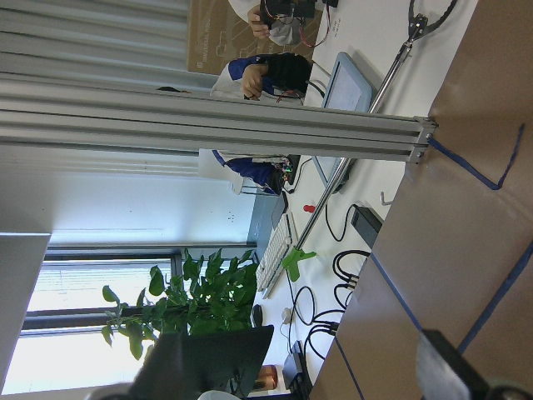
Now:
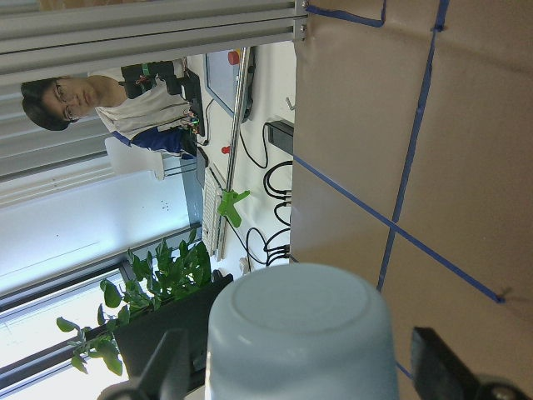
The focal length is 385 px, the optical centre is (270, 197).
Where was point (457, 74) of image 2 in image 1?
out of view
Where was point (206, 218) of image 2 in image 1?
[267, 257]
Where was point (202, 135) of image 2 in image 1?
[290, 183]
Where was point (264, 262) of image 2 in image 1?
[307, 325]
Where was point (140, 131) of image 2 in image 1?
[236, 157]
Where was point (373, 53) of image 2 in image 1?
[480, 208]
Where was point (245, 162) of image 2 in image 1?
[321, 226]
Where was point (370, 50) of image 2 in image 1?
[477, 204]
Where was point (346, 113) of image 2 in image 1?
[435, 244]
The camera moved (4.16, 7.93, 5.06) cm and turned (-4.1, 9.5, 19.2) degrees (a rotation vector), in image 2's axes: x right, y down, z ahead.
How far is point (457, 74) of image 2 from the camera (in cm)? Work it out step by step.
Same point in image 1: out of view, so can't triangulate
Depth by eye ≈ 38.5 cm
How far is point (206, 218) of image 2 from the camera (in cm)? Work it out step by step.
Same point in image 1: (267, 257)
Lens distortion: small
Corrected for the turn = (267, 257) rotated by (4.1, -9.5, -19.2) degrees = (220, 238)
Parallax in y = 238 - 218 = 20 px
Pixels from centre = 238 - 197 = 41 px
Depth = (focal length · move down - pixels from centre · move ahead) / parallax = (385 · 7.93 - 41 · 5.06) / 20 = (3053.05 - 207.46) / 20 = 2845.59 / 20 = 142.3 cm
